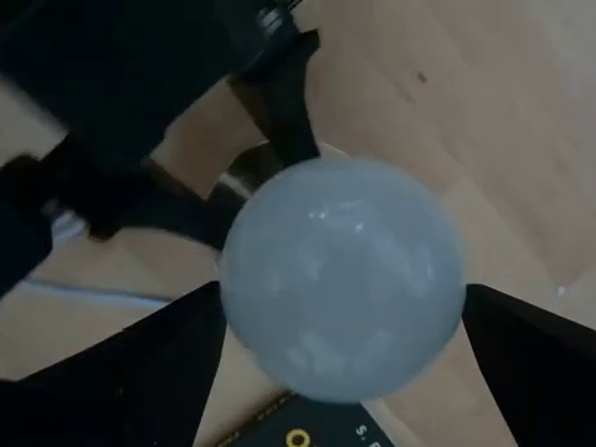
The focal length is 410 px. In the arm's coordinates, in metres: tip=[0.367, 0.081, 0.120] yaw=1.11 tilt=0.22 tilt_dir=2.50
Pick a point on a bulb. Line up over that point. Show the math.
Bulb: at (343, 286)
Going straight down, the gripper lands at: (343, 295)
Error right in the picture ≈ -0.002 m
Error up in the picture ≈ 0.007 m
Picture right, in the arm's axes = (cos(yaw), sin(yaw)) = (cos(1.11), sin(1.11)) = (0.445, 0.896)
Picture up, in the arm's axes = (-sin(yaw), cos(yaw)) = (-0.896, 0.445)
Move = error right × picture right + error up × picture up = -0.002 × (0.445, 0.896) + 0.007 × (-0.896, 0.445) = (-0.007, 0.001) m
Target = tip + move = (0.367, 0.081) + (-0.007, 0.001) = (0.360, 0.082) m
Distance to move = √((-0.007)² + 0.001²) = 0.007 m
Already lined up (within 0.02 m)? 0.007 < 0.02, so yes
